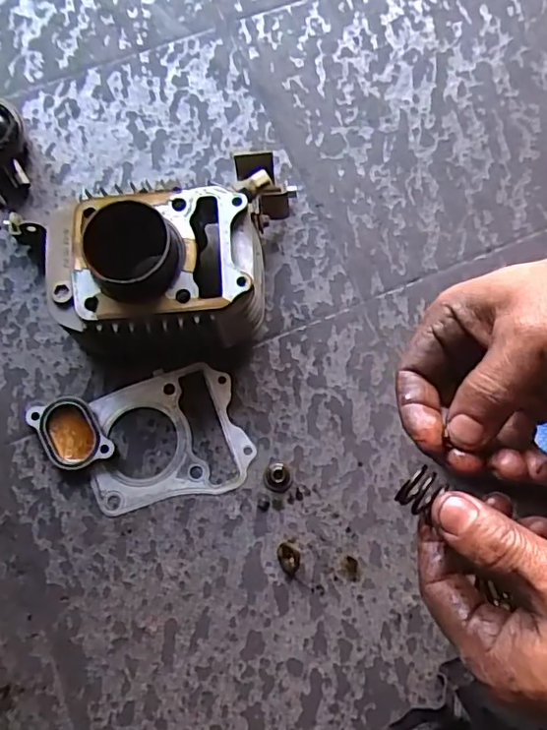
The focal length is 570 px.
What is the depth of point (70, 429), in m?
0.418
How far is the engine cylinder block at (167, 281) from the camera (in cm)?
42.2
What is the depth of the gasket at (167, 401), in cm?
42.9
